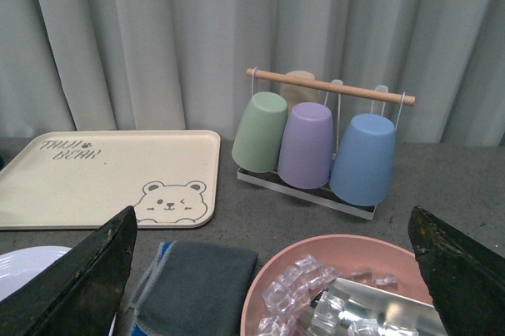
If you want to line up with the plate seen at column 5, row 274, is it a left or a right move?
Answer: left
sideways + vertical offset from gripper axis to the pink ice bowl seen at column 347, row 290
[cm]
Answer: right: 8.8 cm, down: 19.4 cm
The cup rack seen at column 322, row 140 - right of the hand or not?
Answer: yes
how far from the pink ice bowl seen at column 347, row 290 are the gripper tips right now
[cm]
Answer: around 24.1 cm
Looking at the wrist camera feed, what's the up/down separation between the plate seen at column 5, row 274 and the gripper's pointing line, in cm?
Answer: down: 27.3 cm
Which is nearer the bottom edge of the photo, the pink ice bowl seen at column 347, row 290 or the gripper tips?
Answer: the pink ice bowl seen at column 347, row 290
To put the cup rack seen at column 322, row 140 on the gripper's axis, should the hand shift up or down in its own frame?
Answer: down
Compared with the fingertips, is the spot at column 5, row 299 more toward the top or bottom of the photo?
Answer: bottom
